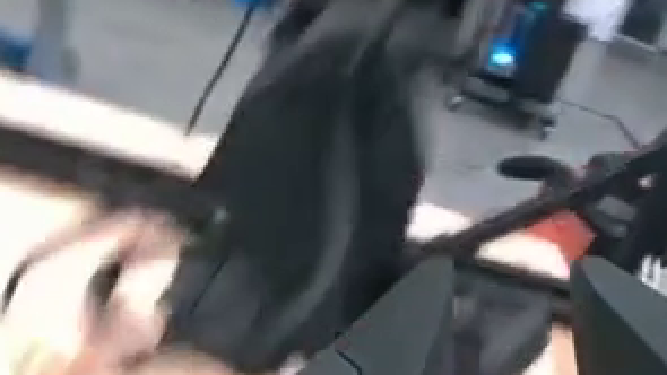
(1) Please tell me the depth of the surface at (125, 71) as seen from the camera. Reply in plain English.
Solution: Estimated at 3.09 m.
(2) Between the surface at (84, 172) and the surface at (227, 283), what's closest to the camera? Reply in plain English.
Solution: That would be the surface at (227, 283).
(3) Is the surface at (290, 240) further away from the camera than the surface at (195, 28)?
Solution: No
